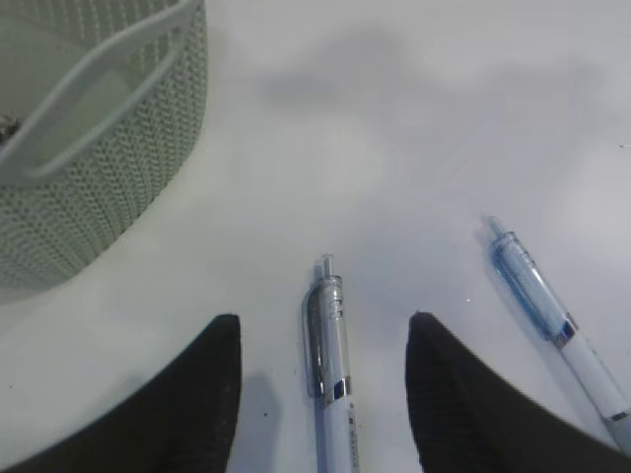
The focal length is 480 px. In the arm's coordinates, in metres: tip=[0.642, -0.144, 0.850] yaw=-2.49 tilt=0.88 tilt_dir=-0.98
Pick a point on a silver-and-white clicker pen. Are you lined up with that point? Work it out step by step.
Silver-and-white clicker pen: pixel (329, 373)
Spot straight below the gripper: (308, 400)
Gap right in the picture ≈ 0.007 m
Gap up in the picture ≈ 0.008 m
Picture right, in the arm's axes = (cos(yaw), sin(yaw)) = (cos(-2.49), sin(-2.49)) = (-0.795, -0.606)
Picture up, in the arm's axes = (-sin(yaw), cos(yaw)) = (0.606, -0.795)
Move = gap right · picture right + gap up · picture up = 0.007 · (-0.795, -0.606) + 0.008 · (0.606, -0.795) = (-0.001, -0.011) m
Goal = tip + move = (0.642, -0.144) + (-0.001, -0.011) = (0.641, -0.155) m
Distance to move = √((-0.001)² + (-0.011)²) = 0.011 m
Lined up (within 0.02 m)? 0.011 < 0.02, so yes
